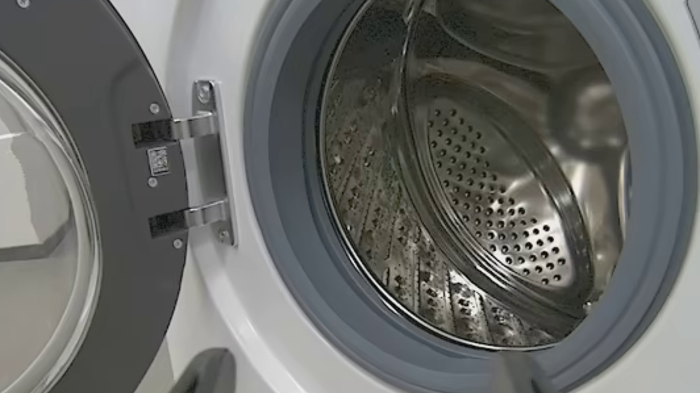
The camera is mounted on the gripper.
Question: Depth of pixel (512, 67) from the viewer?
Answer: 77.4 centimetres

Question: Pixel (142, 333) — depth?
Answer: 52.7 centimetres

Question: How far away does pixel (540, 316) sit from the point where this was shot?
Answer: 75.9 centimetres

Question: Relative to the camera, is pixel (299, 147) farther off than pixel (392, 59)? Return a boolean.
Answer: false

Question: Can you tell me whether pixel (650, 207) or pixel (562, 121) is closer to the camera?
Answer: pixel (650, 207)

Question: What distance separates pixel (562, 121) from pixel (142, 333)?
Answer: 50.5 centimetres

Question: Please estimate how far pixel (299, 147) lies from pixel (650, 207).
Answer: 30.5 centimetres

